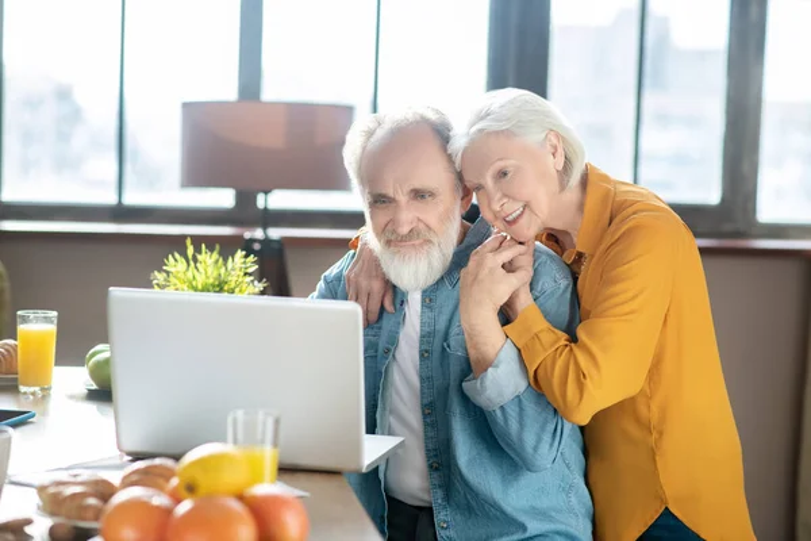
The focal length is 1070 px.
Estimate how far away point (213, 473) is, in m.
1.075
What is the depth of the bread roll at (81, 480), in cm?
125.2
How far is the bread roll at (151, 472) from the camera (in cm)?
125.4
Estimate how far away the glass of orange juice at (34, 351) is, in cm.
211.9
